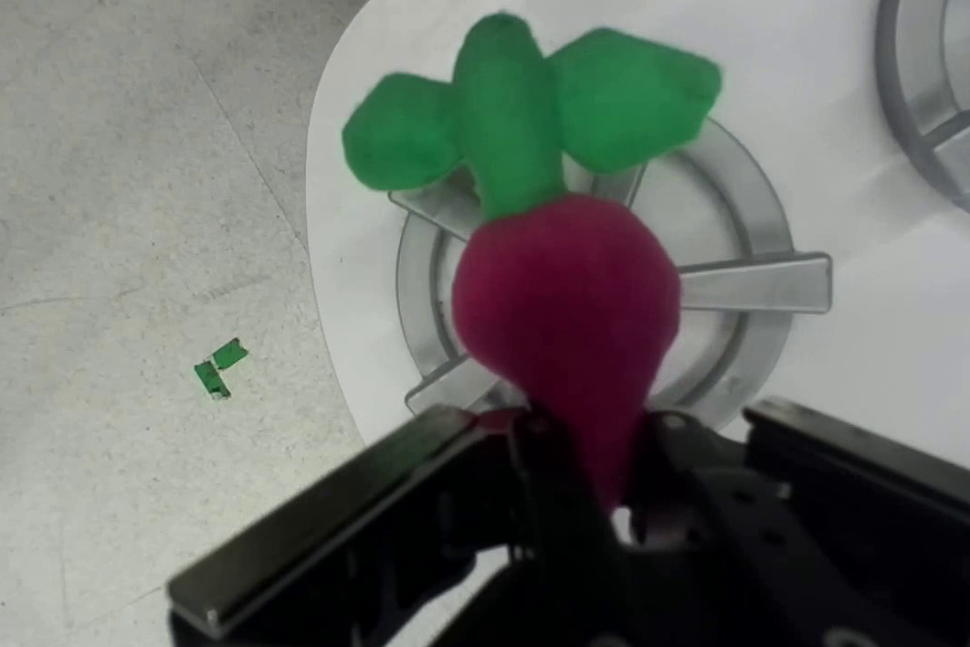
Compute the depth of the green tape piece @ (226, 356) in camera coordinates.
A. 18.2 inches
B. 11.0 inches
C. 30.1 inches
C. 30.1 inches
